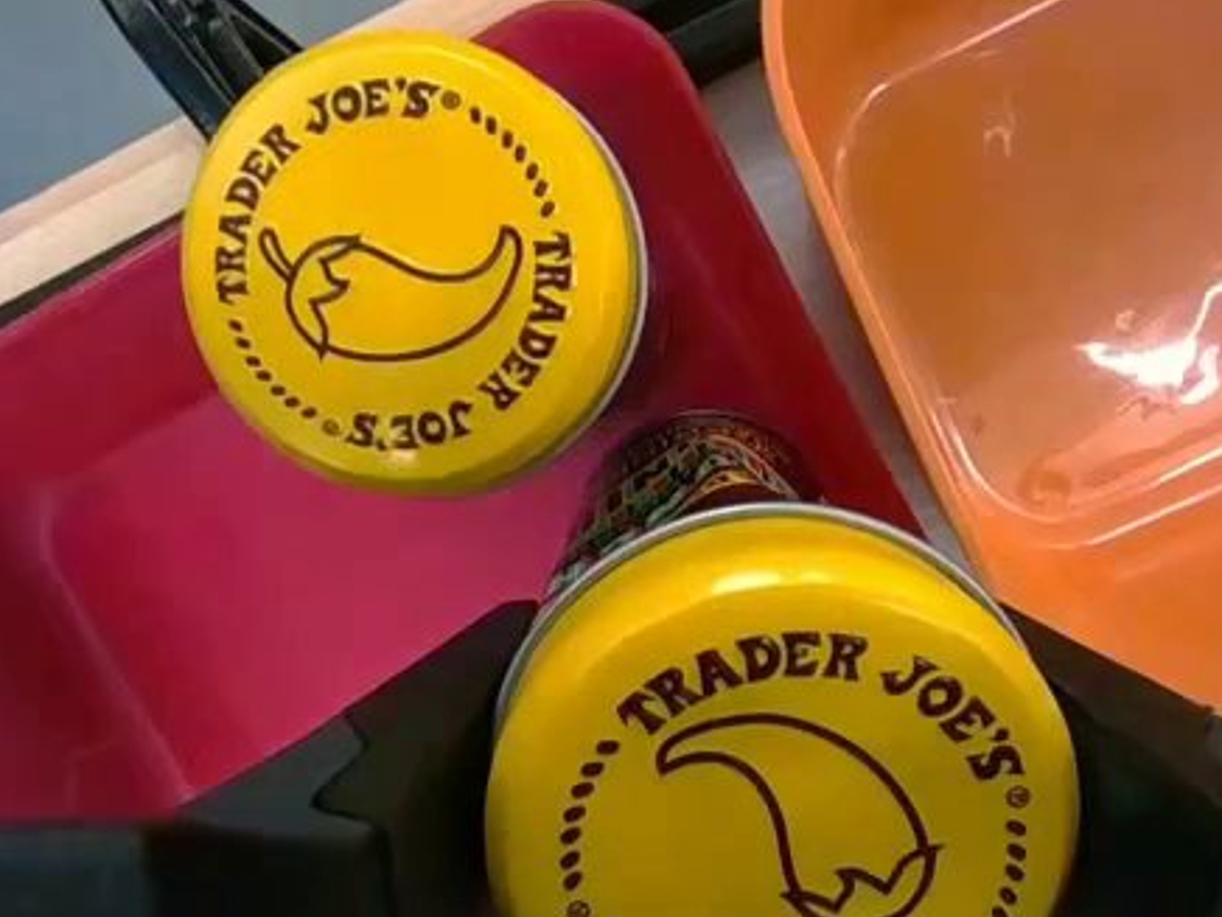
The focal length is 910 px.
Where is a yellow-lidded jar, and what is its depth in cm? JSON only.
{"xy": [416, 267], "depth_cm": 8.8}
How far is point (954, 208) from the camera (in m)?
0.19
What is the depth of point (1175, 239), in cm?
18.9
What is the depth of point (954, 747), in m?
0.07
